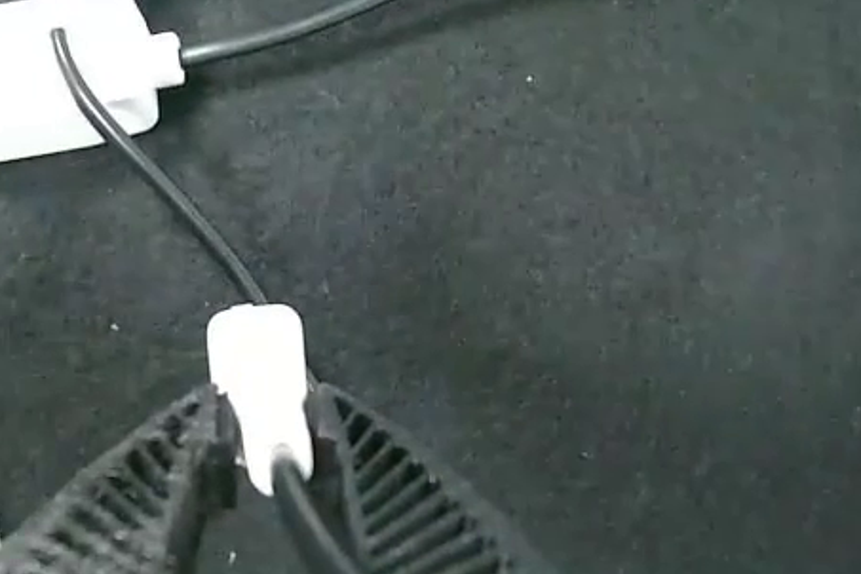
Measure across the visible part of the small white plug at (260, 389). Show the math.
Real span ≈ 3.0 cm
Endpoints: (252, 305), (271, 494)
Span in pixels = √((271 − 252)² + (494 − 305)²) = 190 px
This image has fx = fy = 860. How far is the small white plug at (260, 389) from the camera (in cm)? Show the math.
Depth = focal length × real span / span in pixels = 860 × 3.0 / 190 = 13.6 cm
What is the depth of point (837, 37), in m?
0.18
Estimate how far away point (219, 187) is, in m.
0.19
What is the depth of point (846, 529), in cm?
16.2
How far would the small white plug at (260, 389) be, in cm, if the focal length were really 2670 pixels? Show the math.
Depth = focal length × real span / span in pixels = 2670 × 3.0 / 190 = 42.2 cm
